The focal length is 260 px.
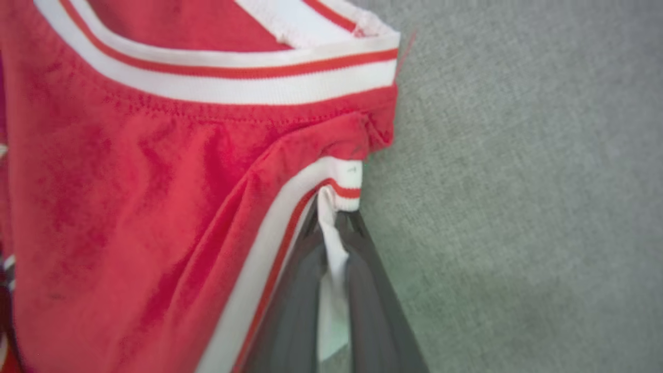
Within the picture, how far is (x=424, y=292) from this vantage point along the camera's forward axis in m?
0.103

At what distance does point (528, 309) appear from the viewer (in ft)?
0.360

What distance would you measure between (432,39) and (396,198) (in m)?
0.061

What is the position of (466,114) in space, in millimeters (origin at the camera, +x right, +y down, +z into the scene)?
(51, -26, 95)

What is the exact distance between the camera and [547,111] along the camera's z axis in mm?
102

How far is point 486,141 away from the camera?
0.098 m

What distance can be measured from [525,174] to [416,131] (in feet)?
0.177

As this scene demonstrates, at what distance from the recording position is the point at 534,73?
0.329 ft

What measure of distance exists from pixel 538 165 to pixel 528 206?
18 mm

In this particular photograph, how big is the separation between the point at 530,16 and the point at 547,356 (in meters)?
0.152

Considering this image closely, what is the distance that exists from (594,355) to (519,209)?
0.092m

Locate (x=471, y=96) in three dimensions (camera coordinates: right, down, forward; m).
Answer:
(0.054, -0.033, 0.095)

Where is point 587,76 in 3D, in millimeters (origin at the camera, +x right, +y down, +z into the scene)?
(111, -47, 103)

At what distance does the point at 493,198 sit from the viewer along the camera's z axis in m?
0.102

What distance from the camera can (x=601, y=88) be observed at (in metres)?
0.105

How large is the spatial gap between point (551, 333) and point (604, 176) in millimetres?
76

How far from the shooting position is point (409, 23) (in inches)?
3.64

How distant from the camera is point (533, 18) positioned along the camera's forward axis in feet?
0.324
